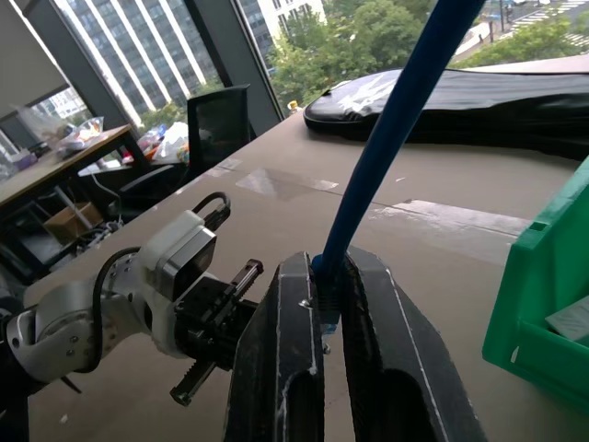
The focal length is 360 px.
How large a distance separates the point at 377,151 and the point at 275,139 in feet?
2.33

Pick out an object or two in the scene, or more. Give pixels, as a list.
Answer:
- blue cable (396, 121)

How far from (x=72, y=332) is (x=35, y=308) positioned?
4.5 cm

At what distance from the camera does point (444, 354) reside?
62mm

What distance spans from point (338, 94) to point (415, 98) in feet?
2.35

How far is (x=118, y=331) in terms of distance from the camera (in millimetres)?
285

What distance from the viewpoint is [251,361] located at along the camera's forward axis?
62 millimetres

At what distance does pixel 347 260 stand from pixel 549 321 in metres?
0.18

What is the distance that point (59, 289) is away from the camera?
281 mm

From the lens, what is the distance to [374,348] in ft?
0.20

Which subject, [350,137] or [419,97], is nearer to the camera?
[419,97]

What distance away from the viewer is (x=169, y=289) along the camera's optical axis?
0.24 metres

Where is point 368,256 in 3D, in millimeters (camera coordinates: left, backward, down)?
(-19, -86, 8)

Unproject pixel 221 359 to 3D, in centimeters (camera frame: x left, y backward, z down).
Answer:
(4.5, -24.1, 9.2)

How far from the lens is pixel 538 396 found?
0.639 feet

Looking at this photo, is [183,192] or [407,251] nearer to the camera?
[407,251]

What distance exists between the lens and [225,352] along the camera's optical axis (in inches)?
9.37
